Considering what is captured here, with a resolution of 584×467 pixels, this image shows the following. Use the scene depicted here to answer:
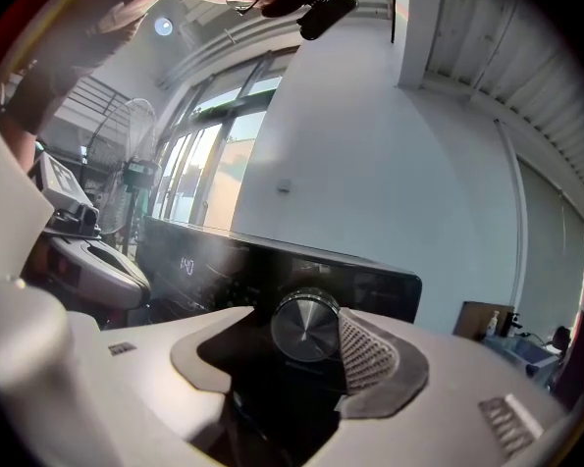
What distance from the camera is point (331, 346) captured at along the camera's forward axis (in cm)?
9.0

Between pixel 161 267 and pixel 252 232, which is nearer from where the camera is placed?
pixel 161 267

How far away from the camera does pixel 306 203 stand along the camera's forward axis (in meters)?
0.949

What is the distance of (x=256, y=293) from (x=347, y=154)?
1.057 m

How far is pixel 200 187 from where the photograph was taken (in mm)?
1710

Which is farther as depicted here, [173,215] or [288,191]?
[173,215]

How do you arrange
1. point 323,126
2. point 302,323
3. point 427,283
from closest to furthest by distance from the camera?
point 302,323 → point 427,283 → point 323,126

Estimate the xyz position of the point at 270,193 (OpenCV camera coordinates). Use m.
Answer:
(-0.154, -0.283, 1.030)

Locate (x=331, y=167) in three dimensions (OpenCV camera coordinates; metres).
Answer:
(0.259, -0.444, 0.922)

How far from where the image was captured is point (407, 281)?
11.7 centimetres

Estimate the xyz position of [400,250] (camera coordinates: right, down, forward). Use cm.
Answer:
(65.3, 10.0, 76.1)

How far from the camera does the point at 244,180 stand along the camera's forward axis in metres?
1.106

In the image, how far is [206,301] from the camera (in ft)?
0.408

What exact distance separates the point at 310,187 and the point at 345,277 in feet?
2.929

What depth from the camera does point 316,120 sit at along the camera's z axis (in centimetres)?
98.2

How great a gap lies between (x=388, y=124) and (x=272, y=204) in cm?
105.1

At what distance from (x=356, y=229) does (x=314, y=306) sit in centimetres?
84.4

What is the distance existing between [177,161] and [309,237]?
2.586m

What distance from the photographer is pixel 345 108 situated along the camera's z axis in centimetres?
92.6

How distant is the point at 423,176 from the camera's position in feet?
2.438

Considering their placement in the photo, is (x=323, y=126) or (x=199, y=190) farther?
(x=199, y=190)

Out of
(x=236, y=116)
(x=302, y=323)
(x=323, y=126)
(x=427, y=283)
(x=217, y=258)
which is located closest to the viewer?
(x=302, y=323)
